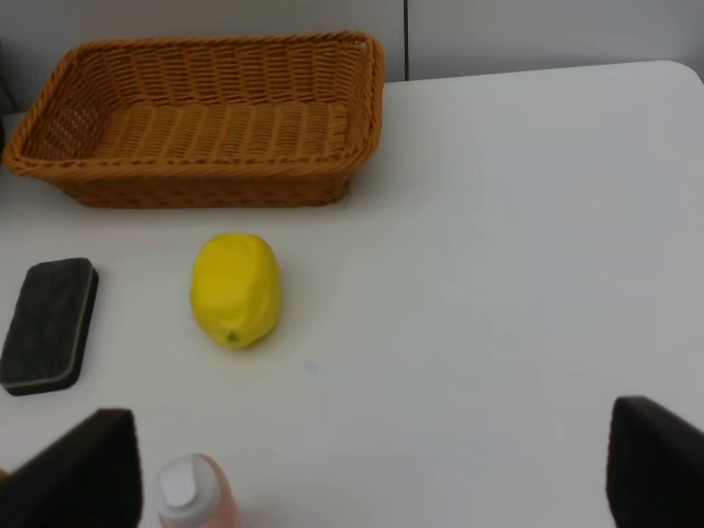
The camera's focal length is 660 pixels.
Please find the distance between the lemon at (235, 287) and the gripper's fingertips.

approximately 0.313 metres

